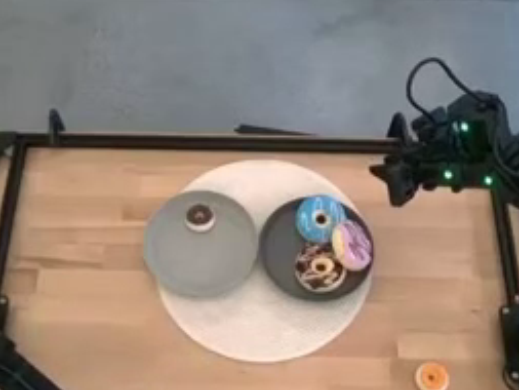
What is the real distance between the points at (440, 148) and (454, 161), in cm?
2.7
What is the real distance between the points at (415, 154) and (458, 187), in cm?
10.9
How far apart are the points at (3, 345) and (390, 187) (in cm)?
54.7
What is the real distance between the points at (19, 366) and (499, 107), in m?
0.65
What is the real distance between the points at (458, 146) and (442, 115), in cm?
4.9
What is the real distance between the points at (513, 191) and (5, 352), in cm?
63.1
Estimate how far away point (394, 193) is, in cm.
91.4
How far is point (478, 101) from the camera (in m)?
0.85
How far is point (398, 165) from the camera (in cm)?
90.7
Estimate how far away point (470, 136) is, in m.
0.85
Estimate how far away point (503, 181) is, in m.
0.83
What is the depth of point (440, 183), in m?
0.94
